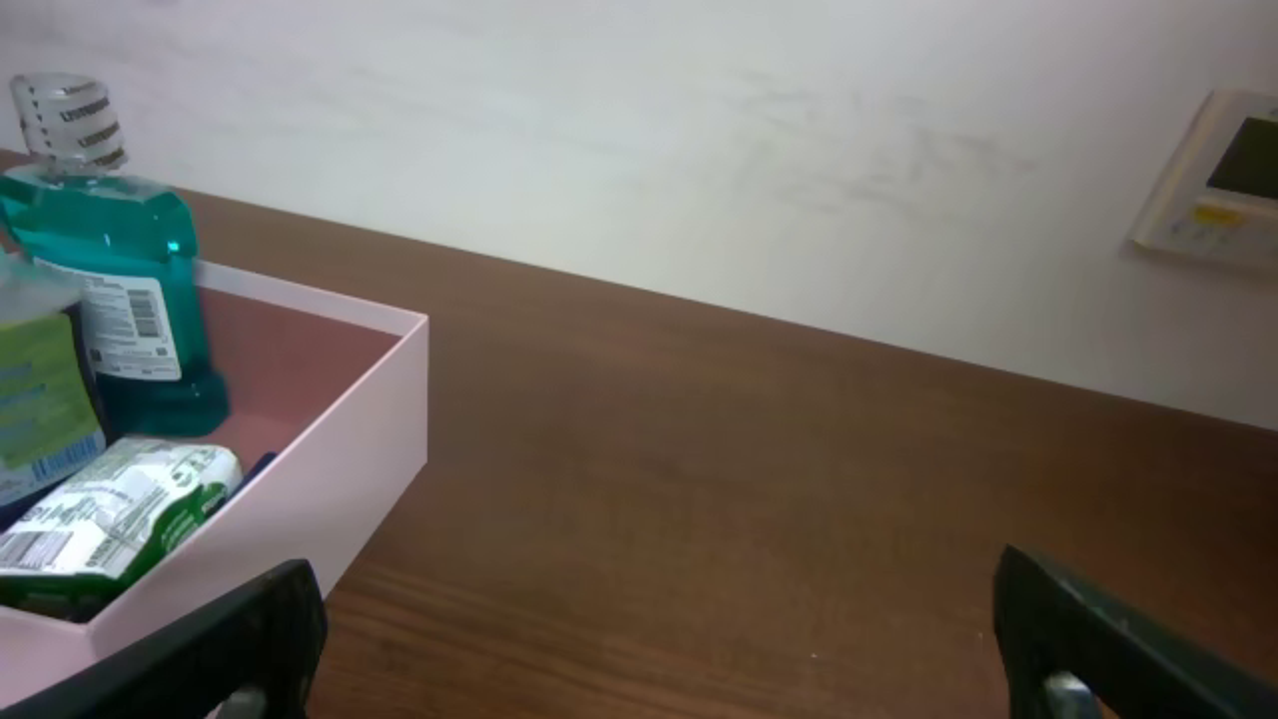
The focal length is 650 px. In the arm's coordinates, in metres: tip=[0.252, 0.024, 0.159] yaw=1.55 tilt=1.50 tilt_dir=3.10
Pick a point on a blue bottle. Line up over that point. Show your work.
Blue bottle: pixel (100, 226)
Spot straight below the gripper: below the image
Offset right in the image ≈ -0.228 m
Offset up in the image ≈ 0.205 m
Image right, in the arm's axes = (cos(yaw), sin(yaw)) = (cos(1.55), sin(1.55)) = (0.021, 1.000)
Image up, in the arm's axes = (-sin(yaw), cos(yaw)) = (-1.000, 0.021)
Move = offset right × image right + offset up × image up = -0.228 × (0.021, 1.000) + 0.205 × (-1.000, 0.021) = (-0.210, -0.224) m
Goal = tip + move = (0.252, 0.024) + (-0.210, -0.224) = (0.042, -0.200) m
Length of the move = √((-0.210)² + (-0.224)²) = 0.307 m
Lined up to begin with (within 0.02 m)? 0.307 ≥ 0.02, so no
